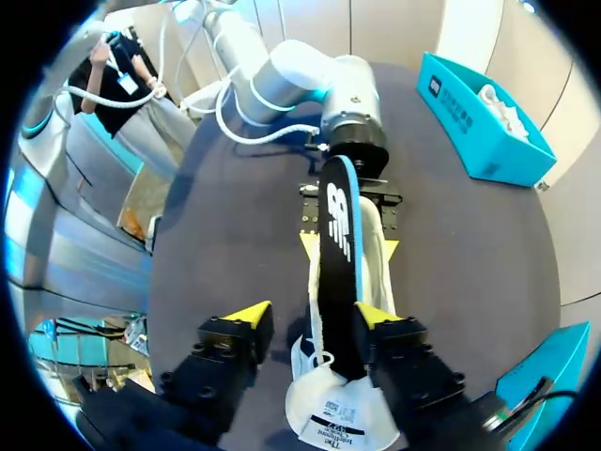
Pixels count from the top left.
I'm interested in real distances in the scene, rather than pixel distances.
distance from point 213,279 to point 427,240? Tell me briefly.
About 13.1 inches apart.
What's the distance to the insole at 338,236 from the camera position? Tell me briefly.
Close to 6.1 inches.
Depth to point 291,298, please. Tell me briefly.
Around 10.0 inches.
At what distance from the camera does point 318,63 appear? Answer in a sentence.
It's 8.8 inches away.
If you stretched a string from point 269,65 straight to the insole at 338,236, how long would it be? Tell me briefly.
Roughly 10.4 inches.
